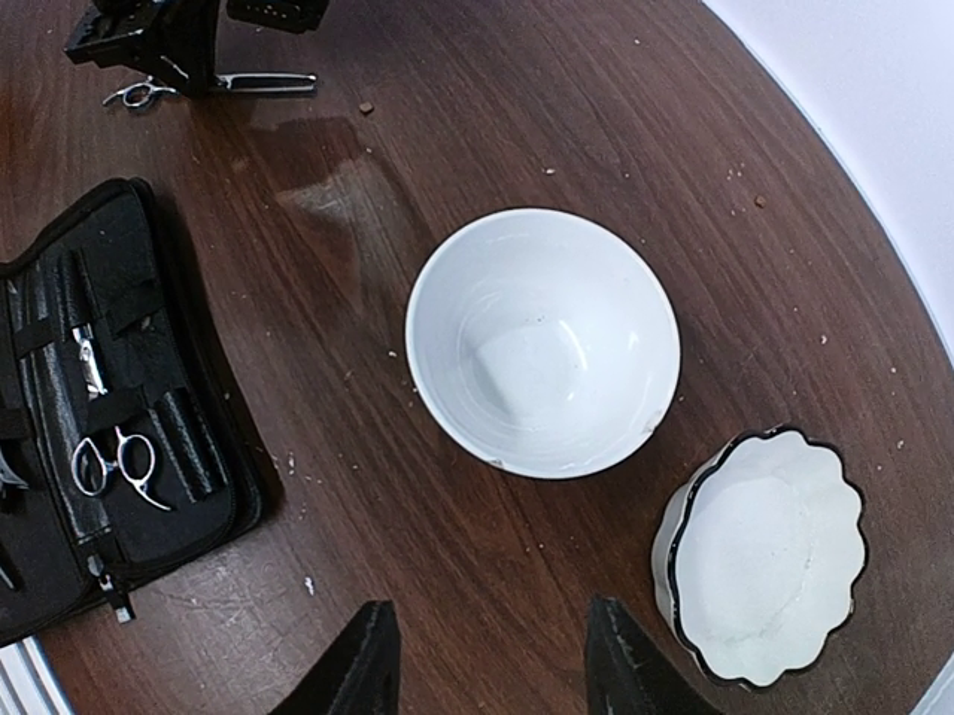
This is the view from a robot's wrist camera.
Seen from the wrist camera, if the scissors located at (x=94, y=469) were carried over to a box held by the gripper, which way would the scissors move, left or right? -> right
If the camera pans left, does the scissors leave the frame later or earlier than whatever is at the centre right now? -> later
